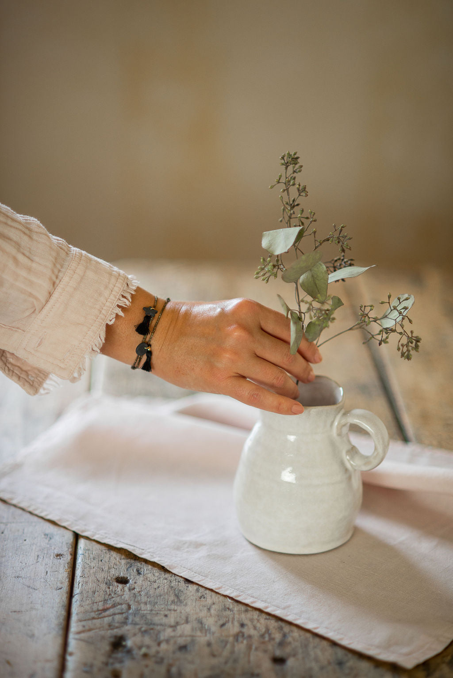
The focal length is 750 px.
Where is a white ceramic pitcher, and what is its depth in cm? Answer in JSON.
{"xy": [306, 472], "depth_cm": 58.8}
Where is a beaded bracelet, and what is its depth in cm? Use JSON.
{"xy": [146, 341], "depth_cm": 64.4}
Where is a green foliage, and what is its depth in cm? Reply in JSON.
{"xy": [322, 272], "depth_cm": 55.1}
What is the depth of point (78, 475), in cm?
71.4
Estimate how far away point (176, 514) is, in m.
0.654
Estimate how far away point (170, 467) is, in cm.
73.8
